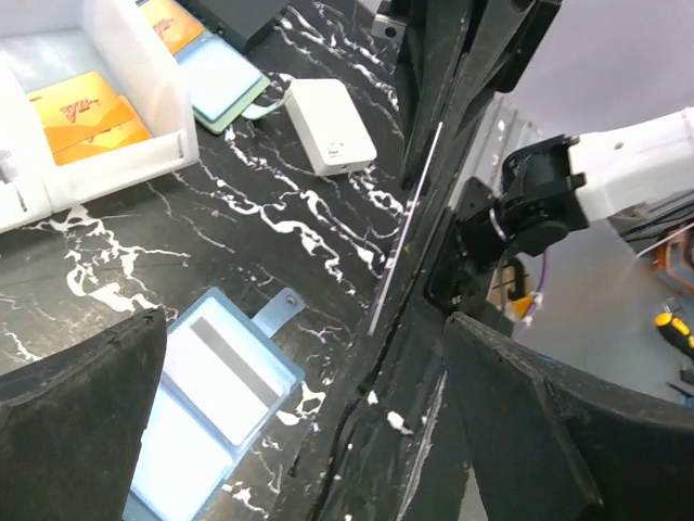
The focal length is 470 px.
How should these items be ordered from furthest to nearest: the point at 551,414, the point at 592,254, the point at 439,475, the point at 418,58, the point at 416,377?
1. the point at 592,254
2. the point at 416,377
3. the point at 439,475
4. the point at 418,58
5. the point at 551,414

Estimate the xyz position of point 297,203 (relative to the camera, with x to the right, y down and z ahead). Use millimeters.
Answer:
(-48, -55, 451)

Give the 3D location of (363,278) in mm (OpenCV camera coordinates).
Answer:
(15, 17, 456)

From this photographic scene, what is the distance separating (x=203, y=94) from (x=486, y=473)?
0.417m

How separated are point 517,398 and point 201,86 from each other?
0.428 meters

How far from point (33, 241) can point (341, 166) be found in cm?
28.4

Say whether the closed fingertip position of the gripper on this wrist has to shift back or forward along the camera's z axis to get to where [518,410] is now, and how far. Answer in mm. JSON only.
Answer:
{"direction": "back", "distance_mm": 49}

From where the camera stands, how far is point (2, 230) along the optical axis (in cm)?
28.5

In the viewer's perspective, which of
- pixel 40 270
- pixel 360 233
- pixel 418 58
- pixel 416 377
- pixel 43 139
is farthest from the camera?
pixel 360 233

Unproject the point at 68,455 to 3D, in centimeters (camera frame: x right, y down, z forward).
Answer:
(-5.4, 3.8, 8.5)

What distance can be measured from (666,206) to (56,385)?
0.818 m

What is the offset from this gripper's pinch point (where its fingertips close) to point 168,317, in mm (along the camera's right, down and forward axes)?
(-121, 24, 197)

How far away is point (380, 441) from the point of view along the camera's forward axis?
39.9cm

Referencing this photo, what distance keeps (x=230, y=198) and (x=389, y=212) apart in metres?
0.177

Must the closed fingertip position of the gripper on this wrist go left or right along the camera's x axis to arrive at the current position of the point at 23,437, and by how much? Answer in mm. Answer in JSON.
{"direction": "left", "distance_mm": 38}

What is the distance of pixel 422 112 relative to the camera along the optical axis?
0.637 ft

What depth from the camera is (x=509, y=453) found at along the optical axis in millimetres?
104

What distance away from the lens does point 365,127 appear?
21.42 inches

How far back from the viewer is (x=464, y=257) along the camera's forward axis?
0.524m

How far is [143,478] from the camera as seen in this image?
281mm

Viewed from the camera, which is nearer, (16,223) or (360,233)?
(16,223)

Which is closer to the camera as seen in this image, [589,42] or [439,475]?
[439,475]

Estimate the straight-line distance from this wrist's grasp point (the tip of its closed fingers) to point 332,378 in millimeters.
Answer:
261

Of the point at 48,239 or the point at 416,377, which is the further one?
the point at 416,377

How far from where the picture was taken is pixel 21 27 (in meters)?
0.363

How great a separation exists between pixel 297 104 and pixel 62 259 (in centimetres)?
26.9

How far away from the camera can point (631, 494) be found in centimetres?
6.6
